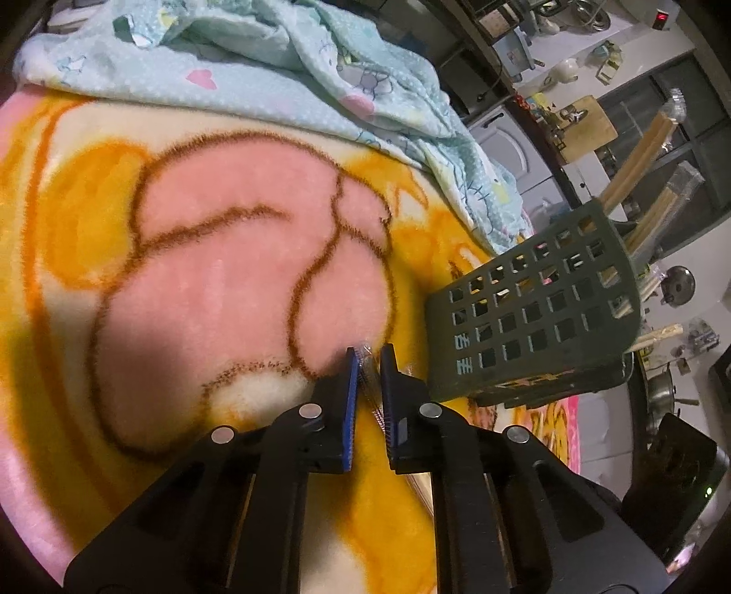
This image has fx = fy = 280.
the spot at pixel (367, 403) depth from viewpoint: 11.9 cm
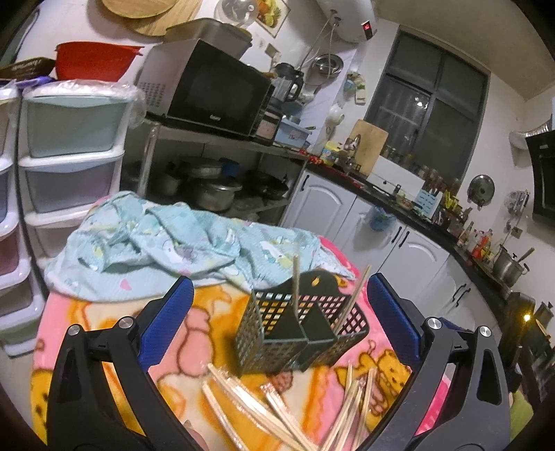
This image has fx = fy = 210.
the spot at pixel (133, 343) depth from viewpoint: 5.5 cm
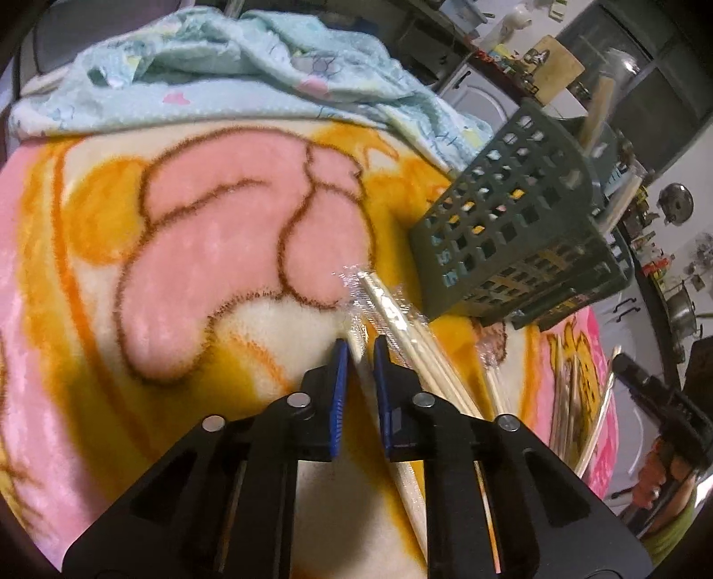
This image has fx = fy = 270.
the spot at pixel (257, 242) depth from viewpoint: 12.5 cm
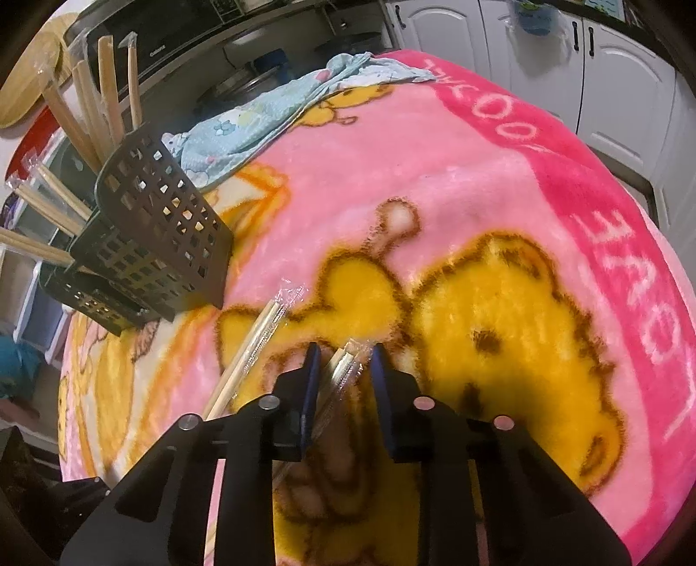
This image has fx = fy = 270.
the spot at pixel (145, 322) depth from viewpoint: 19.1 cm
